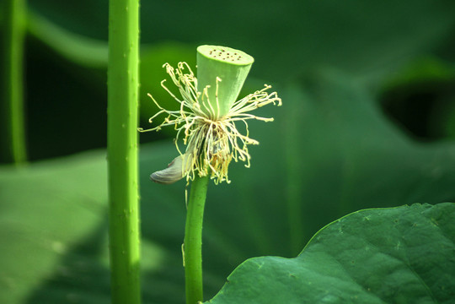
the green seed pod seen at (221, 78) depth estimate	421 millimetres.
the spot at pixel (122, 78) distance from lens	426 millimetres.
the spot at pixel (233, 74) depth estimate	420 millimetres.
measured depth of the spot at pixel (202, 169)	432 millimetres.
